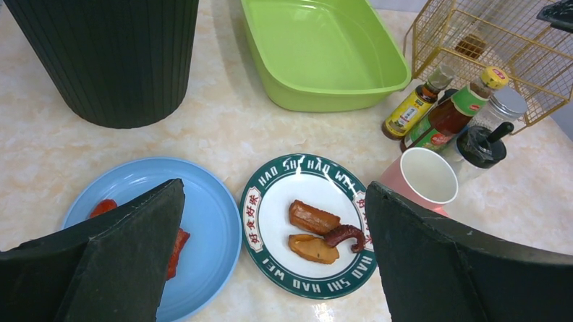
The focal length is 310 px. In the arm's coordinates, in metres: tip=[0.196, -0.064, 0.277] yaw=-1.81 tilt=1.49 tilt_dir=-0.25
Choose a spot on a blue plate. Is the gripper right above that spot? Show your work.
Blue plate: pixel (209, 220)
Where the gripper would land: (221, 294)
Offset right in the picture ≈ -0.024 m
Offset up in the picture ≈ 0.084 m
Picture right, in the arm's axes = (cos(yaw), sin(yaw)) = (cos(-1.81), sin(-1.81)) = (-0.237, -0.972)
Picture up, in the arm's axes = (-sin(yaw), cos(yaw)) = (0.972, -0.237)
Move = offset right × picture right + offset up × picture up = -0.024 × (-0.237, -0.972) + 0.084 × (0.972, -0.237) = (0.087, 0.003) m
Target = tip + move = (0.196, -0.064) + (0.087, 0.003) = (0.283, -0.061) m
Distance to move = √(0.087² + 0.003²) = 0.087 m
Lined up (within 0.02 m)? 0.087 ≥ 0.02, so no
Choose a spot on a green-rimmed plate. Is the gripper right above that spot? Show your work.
Green-rimmed plate: pixel (303, 177)
Where the gripper would land: (221, 294)
Offset right in the picture ≈ 0.104 m
Offset up in the picture ≈ 0.163 m
Picture right, in the arm's axes = (cos(yaw), sin(yaw)) = (cos(-1.81), sin(-1.81)) = (-0.237, -0.972)
Picture up, in the arm's axes = (-sin(yaw), cos(yaw)) = (0.972, -0.237)
Move = offset right × picture right + offset up × picture up = 0.104 × (-0.237, -0.972) + 0.163 × (0.972, -0.237) = (0.134, -0.140) m
Target = tip + move = (0.196, -0.064) + (0.134, -0.140) = (0.330, -0.204) m
Distance to move = √(0.134² + (-0.140)²) = 0.194 m
Lined up (within 0.02 m)? 0.194 ≥ 0.02, so no
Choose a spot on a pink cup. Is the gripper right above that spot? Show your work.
Pink cup: pixel (418, 176)
Where the gripper would land: (221, 294)
Offset right in the picture ≈ 0.257 m
Offset up in the picture ≈ 0.153 m
Picture right, in the arm's axes = (cos(yaw), sin(yaw)) = (cos(-1.81), sin(-1.81)) = (-0.237, -0.972)
Picture up, in the arm's axes = (-sin(yaw), cos(yaw)) = (0.972, -0.237)
Move = offset right × picture right + offset up × picture up = 0.257 × (-0.237, -0.972) + 0.153 × (0.972, -0.237) = (0.088, -0.286) m
Target = tip + move = (0.196, -0.064) + (0.088, -0.286) = (0.284, -0.350) m
Distance to move = √(0.088² + (-0.286)²) = 0.299 m
Lined up (within 0.02 m)? 0.299 ≥ 0.02, so no
